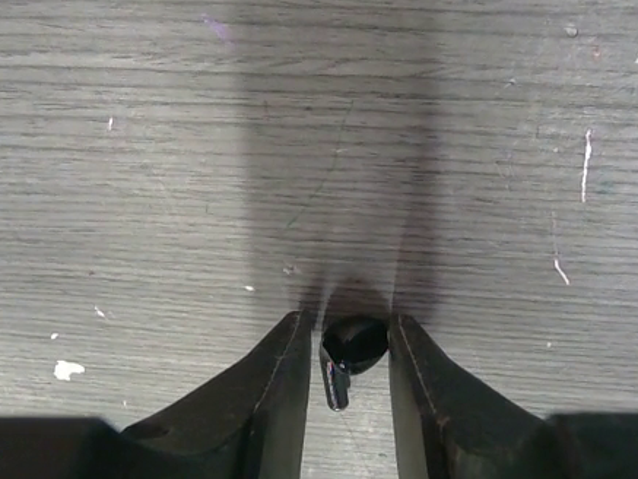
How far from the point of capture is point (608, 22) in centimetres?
10.6

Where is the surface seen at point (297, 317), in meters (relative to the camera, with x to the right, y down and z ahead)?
(-0.005, 0.019, 0.141)

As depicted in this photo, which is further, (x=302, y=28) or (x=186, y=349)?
(x=186, y=349)

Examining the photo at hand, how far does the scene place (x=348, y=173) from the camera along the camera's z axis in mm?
129

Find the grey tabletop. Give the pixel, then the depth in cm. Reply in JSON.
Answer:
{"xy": [599, 76], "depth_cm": 11.0}

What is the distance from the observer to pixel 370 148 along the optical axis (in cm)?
12.5

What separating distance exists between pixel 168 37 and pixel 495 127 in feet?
0.23

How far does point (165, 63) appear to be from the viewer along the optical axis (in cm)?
12.4

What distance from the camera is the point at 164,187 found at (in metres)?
0.14

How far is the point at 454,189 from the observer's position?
127 mm

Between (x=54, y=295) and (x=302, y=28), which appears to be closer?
(x=302, y=28)

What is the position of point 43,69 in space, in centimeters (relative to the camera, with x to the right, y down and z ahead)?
(-5.9, -3.7, 12.8)

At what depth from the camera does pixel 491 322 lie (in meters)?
0.14

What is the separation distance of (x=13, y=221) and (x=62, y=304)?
26 mm

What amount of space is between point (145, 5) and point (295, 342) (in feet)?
0.24

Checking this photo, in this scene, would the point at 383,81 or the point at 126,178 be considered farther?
the point at 126,178

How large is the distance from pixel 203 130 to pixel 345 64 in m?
0.04

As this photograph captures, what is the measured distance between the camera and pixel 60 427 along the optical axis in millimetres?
34
